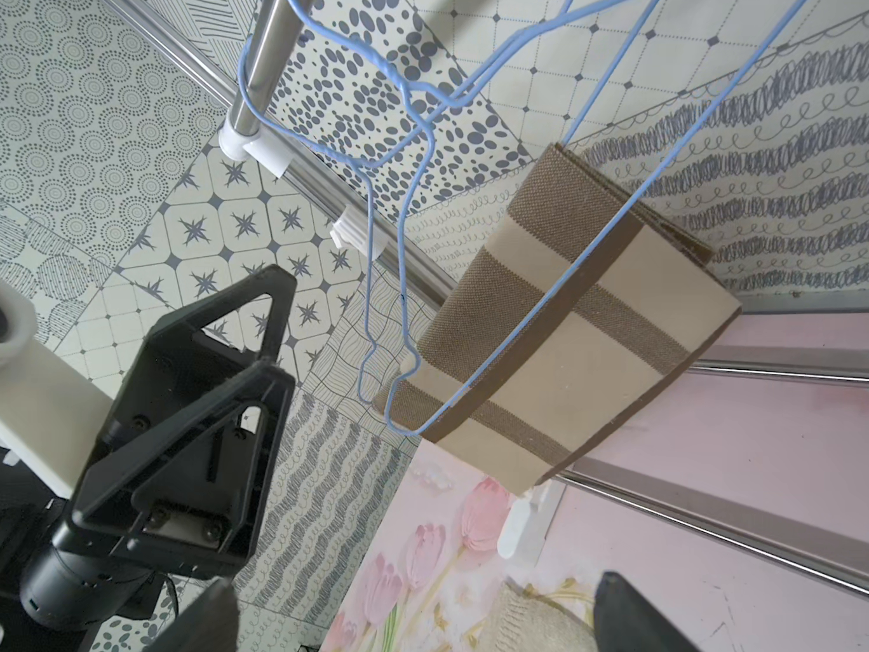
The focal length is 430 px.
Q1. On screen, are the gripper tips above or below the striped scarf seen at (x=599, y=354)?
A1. Below.

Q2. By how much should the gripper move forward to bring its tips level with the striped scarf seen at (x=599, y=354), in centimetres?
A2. 30 centimetres.

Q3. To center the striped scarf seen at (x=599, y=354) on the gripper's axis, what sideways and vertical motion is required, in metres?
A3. 0.17 metres to the right; 0.09 metres down.

